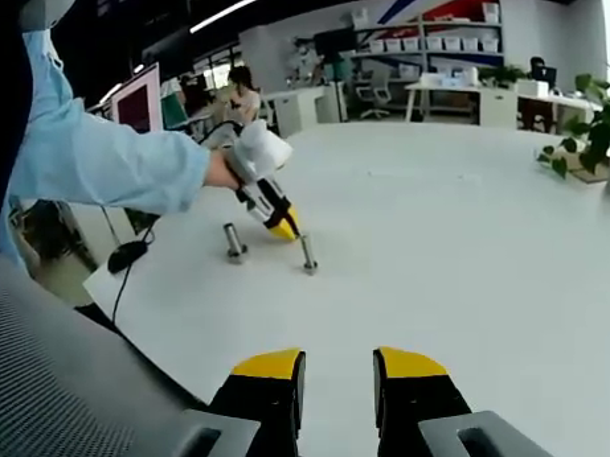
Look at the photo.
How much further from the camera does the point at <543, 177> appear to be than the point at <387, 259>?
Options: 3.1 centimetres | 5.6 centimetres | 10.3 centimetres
10.3 centimetres
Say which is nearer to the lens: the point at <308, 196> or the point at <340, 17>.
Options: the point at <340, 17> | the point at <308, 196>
the point at <308, 196>
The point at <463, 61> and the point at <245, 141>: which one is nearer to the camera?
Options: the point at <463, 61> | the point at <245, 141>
the point at <245, 141>
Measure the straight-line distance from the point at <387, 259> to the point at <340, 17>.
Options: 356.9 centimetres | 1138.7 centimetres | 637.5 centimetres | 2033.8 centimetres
637.5 centimetres
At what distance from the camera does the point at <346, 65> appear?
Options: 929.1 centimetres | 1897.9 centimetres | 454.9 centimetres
454.9 centimetres
